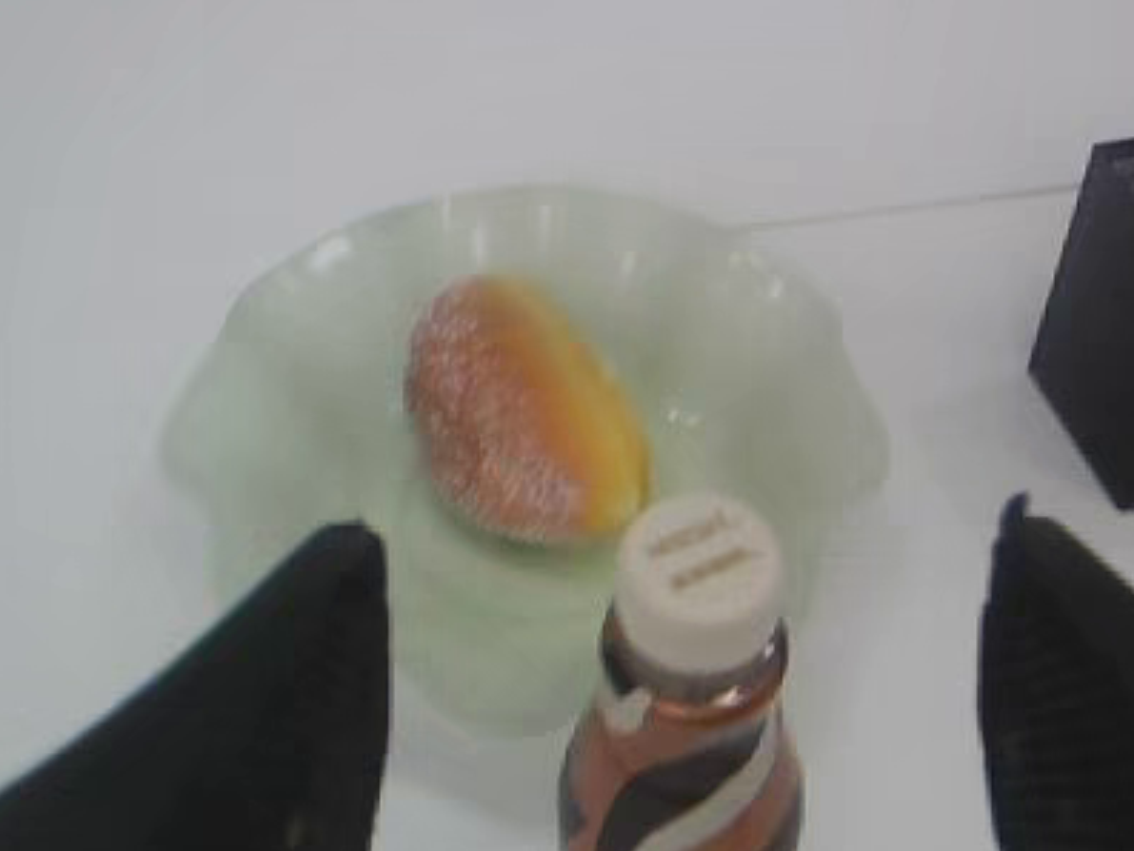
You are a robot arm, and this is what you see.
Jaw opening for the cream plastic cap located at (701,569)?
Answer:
I'd estimate 3.1 cm.
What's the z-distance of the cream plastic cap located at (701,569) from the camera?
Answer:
It's about 25.9 cm away.
